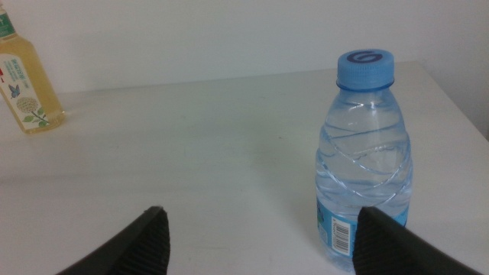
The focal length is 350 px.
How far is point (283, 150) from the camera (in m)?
0.419
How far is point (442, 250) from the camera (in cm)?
27.2
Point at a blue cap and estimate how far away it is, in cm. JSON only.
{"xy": [365, 65], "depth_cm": 18.6}
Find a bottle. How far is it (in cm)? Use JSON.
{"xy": [364, 163], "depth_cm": 20.7}
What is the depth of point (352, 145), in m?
0.204
